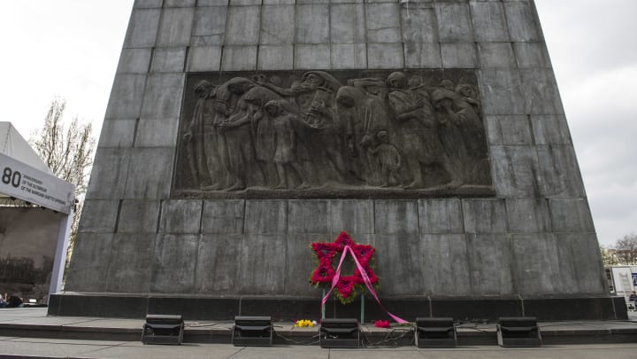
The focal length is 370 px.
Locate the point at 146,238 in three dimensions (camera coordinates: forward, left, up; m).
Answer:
(9.80, 4.54, -1.54)

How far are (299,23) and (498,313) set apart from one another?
9.81 metres

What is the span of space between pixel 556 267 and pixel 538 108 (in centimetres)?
445

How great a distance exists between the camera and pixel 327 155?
10273mm

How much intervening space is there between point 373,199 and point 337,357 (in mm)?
4675

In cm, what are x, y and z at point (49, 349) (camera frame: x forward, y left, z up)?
(610, 441, -279)

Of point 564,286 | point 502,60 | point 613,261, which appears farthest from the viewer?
point 613,261

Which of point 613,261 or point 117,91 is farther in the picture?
point 613,261

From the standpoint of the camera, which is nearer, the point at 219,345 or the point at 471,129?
the point at 219,345

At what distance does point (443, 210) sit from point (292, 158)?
4237 millimetres

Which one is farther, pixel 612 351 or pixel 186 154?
pixel 186 154

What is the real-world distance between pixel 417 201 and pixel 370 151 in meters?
1.84

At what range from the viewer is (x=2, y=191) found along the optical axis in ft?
41.2

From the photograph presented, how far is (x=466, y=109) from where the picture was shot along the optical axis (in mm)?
10453

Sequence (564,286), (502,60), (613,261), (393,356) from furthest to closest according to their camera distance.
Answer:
(613,261), (502,60), (564,286), (393,356)

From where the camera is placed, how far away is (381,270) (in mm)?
9266

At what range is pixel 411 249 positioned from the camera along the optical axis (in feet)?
30.9

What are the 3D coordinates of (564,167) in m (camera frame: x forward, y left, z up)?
(10.08, -6.68, 0.31)

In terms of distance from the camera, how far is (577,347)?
6855 mm

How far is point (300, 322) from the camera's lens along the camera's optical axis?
8.01 metres

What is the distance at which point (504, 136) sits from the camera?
408 inches

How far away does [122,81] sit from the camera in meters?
11.4

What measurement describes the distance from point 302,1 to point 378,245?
803cm
